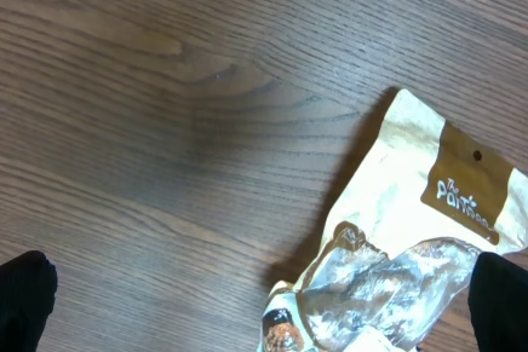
Is the packet left or right of the gripper, and by how much?
(a) 12 centimeters left
(b) 12 centimeters right
b
Would a 20 centimeters advance of the TCP along its approach vector fall short of the packet?
(a) Yes
(b) No
b
